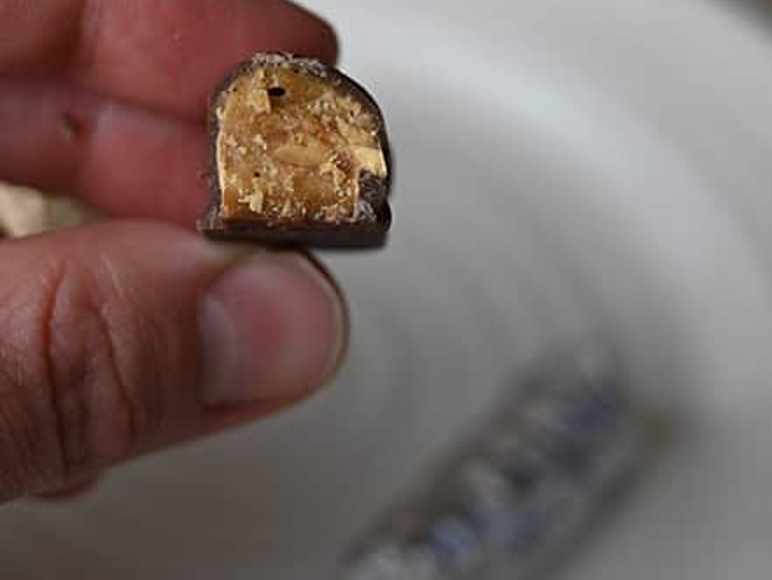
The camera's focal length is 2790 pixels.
What's the z-distance of the silver wrapper from the camera in meters? Leave out the unit.
Answer:
0.350
